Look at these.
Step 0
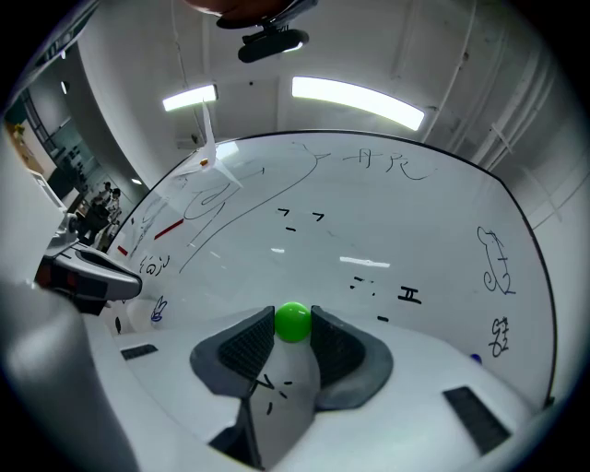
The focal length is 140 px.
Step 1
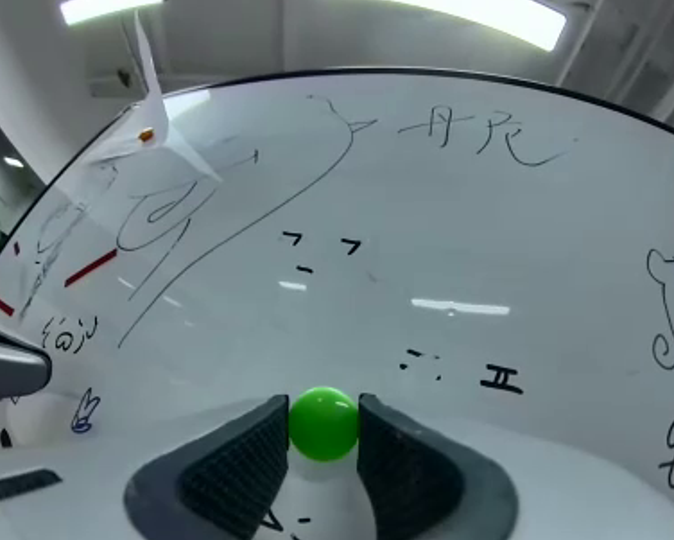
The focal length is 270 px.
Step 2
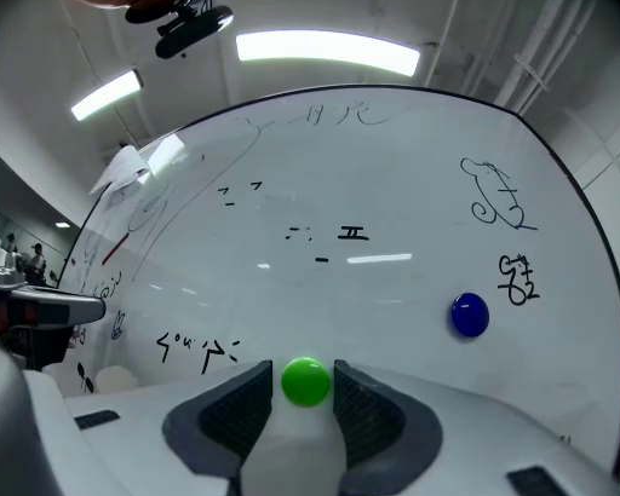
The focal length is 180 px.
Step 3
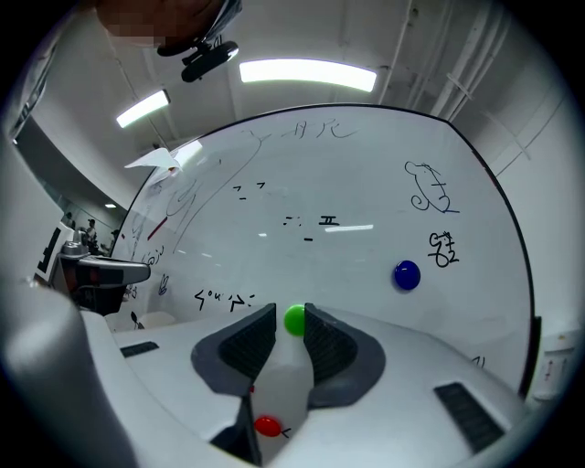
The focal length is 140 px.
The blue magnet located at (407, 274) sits 11.2 cm from the camera.
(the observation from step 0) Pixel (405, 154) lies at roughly 22.8 cm from the camera.
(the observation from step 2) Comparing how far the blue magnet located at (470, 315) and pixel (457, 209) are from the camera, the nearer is the blue magnet located at (470, 315).
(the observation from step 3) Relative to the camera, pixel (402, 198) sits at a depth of 15.2 cm.
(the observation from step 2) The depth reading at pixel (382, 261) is 13.0 cm.
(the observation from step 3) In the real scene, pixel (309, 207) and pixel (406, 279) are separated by 13.6 cm, point to point.
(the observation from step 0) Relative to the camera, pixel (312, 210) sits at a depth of 17.1 cm.
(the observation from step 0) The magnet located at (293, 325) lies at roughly 10.5 cm from the camera.
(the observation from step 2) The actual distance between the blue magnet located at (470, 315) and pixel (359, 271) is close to 8.3 cm.
